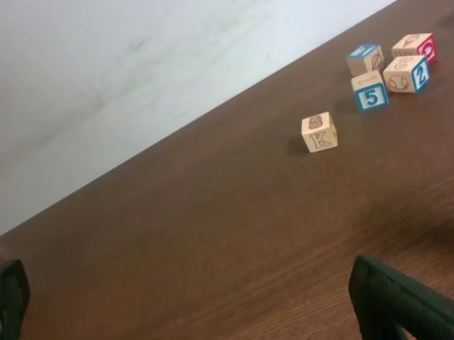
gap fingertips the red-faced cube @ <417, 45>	41.2 cm.
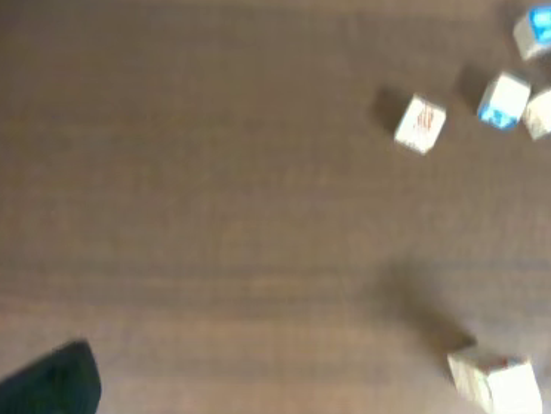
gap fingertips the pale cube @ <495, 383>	25.5 cm.
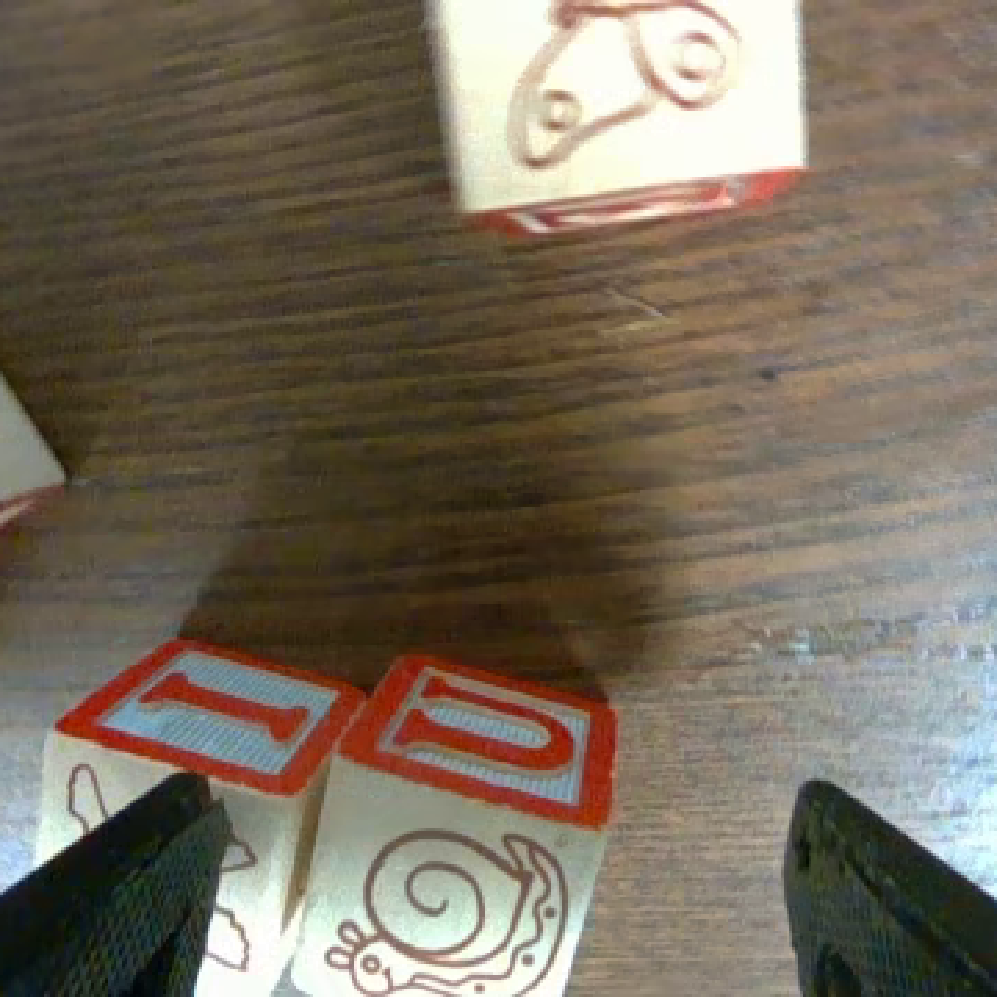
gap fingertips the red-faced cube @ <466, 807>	0.5 cm.
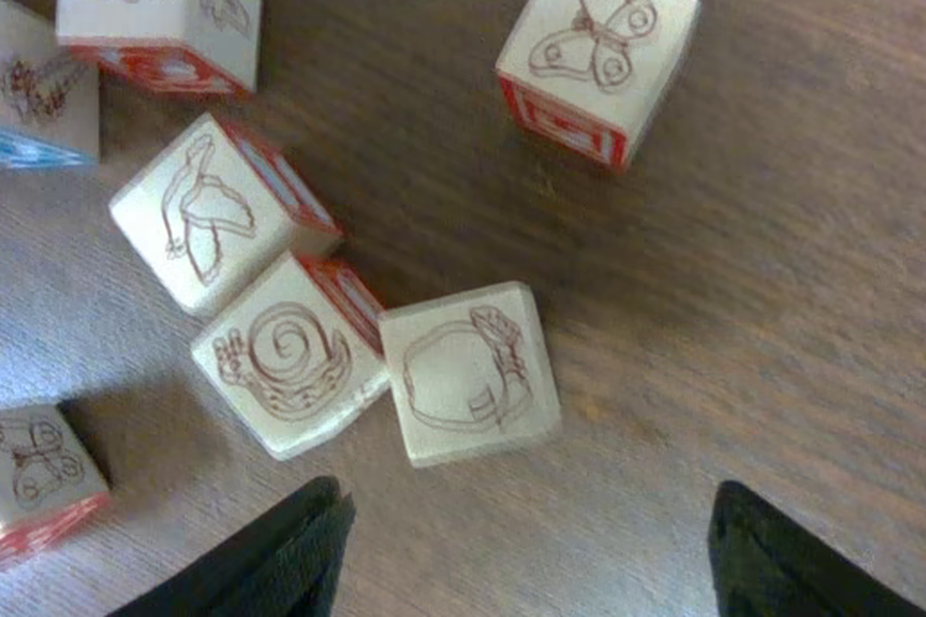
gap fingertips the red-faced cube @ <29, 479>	12.5 cm.
